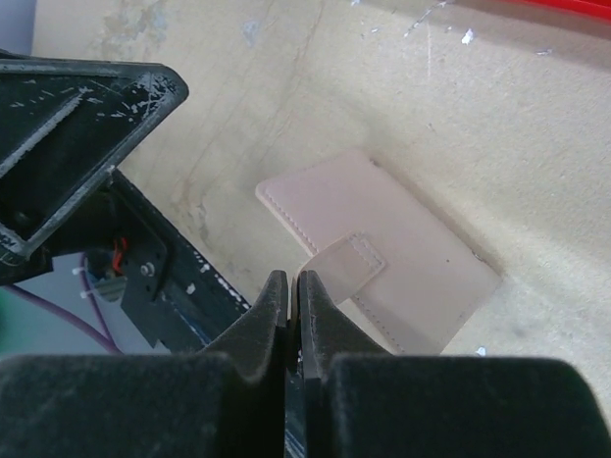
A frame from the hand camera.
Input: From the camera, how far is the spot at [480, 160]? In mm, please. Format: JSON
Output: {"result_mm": 218}
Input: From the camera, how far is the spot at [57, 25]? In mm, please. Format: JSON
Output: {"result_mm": 462}
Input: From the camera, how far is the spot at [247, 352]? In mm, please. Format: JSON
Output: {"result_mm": 78}
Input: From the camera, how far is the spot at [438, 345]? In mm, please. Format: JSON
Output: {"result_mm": 175}
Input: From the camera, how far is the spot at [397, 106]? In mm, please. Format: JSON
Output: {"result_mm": 240}
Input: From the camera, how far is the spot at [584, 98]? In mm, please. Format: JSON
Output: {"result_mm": 188}
